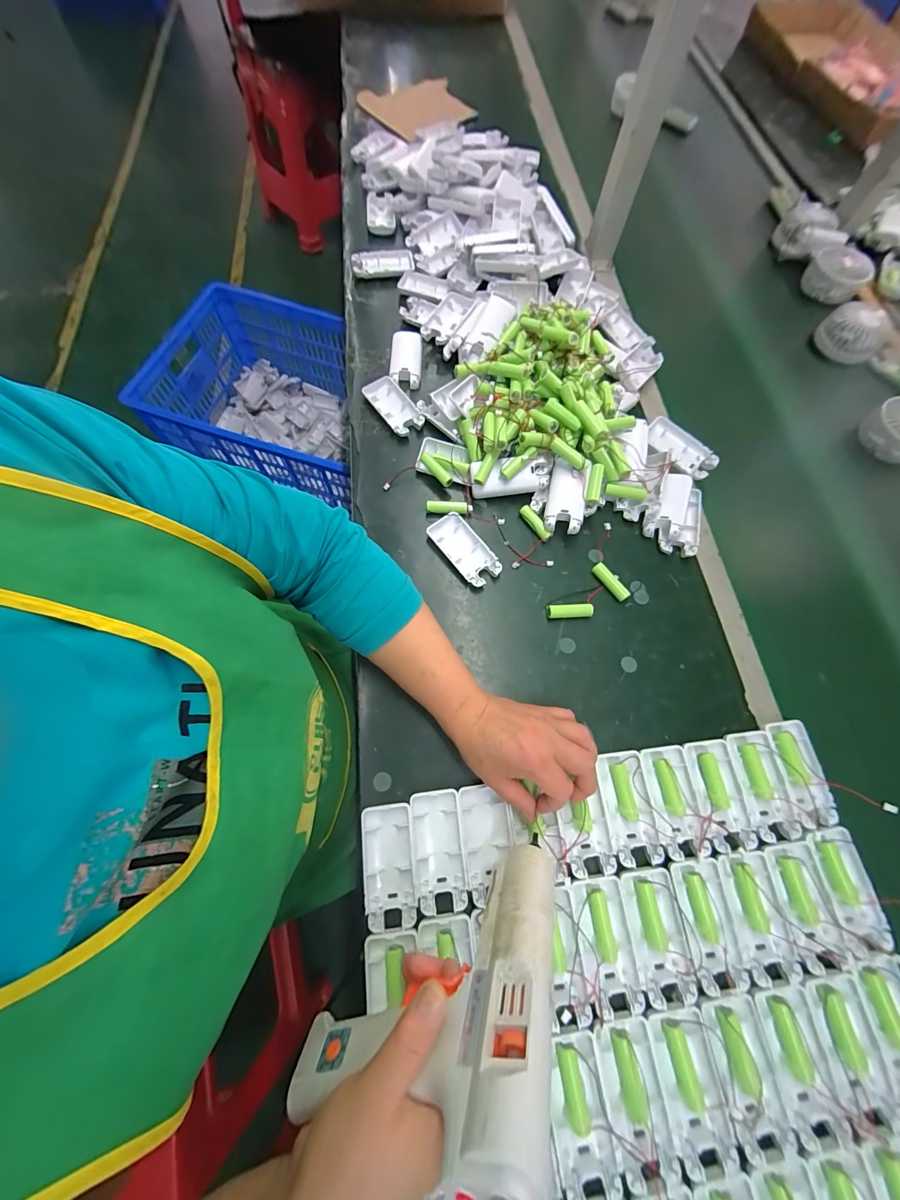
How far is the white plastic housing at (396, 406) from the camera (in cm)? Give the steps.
Edges: (377, 379), (419, 429)
Real span ≈ 8.9 cm
Span in the image = √((419 − 377)² + (429 − 379)²) = 65 px
Focal length ≈ 380 px
Depth = focal length × real span / span in the image = 380 × 8.9 / 65 = 52.0 cm
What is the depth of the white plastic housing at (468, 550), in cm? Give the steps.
Edges: (443, 516), (495, 577)
Real span ≈ 9.4 cm
Span in the image = √((495 − 443)² + (577 − 516)²) = 80 px
Depth = focal length × real span / span in the image = 380 × 9.4 / 80 = 44.6 cm
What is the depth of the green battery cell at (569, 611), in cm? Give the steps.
Edges: (545, 612), (593, 610)
Real span ≈ 5.4 cm
Span in the image = √((593 − 545)² + (612 − 610)²) = 48 px
Depth = focal length × real span / span in the image = 380 × 5.4 / 48 = 42.8 cm
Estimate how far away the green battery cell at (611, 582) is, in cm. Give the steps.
Edges: (595, 564), (627, 599)
Real span ≈ 5.5 cm
Span in the image = √((627 − 595)² + (599 − 564)²) = 47 px
Depth = focal length × real span / span in the image = 380 × 5.5 / 47 = 44.5 cm
